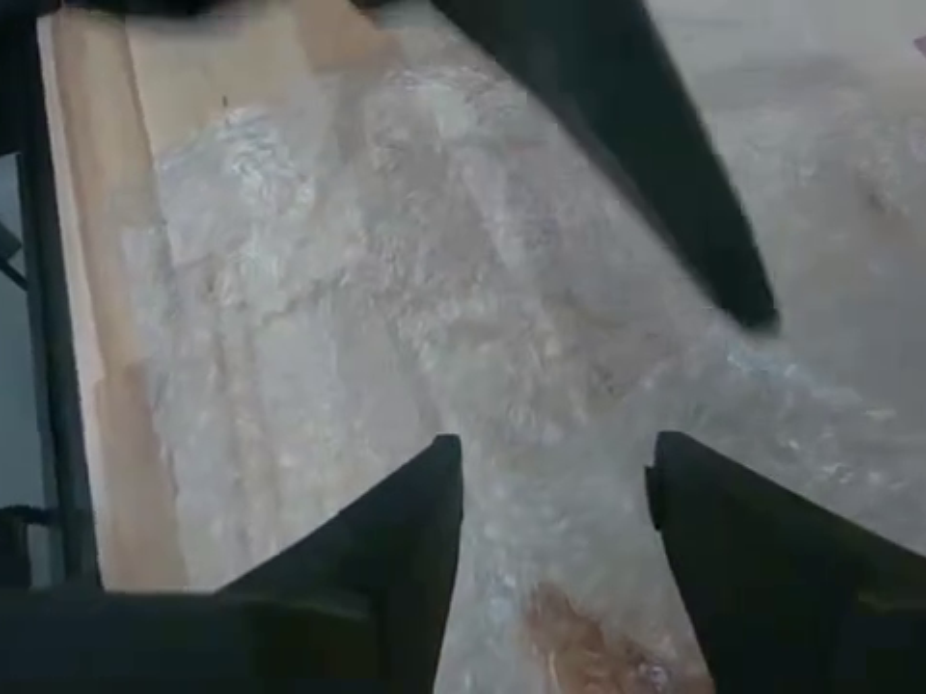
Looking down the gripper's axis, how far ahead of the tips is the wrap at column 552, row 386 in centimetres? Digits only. 10.4
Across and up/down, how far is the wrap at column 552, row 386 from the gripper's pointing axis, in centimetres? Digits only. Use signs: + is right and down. [0.8, 3.3]
